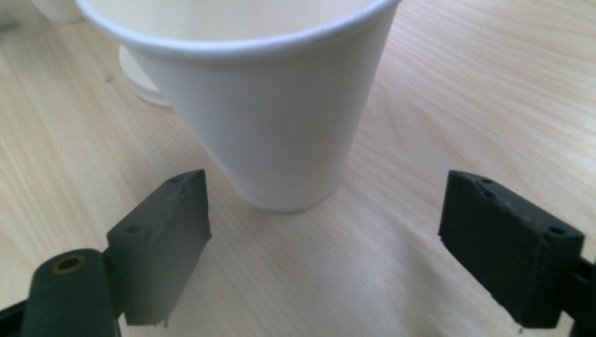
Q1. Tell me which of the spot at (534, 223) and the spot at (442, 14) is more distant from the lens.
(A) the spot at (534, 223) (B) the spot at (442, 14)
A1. (B) the spot at (442, 14)

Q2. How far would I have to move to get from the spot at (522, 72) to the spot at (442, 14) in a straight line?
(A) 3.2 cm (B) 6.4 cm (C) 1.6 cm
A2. (B) 6.4 cm

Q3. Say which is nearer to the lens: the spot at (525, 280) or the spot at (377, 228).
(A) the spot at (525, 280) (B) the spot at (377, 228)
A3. (A) the spot at (525, 280)

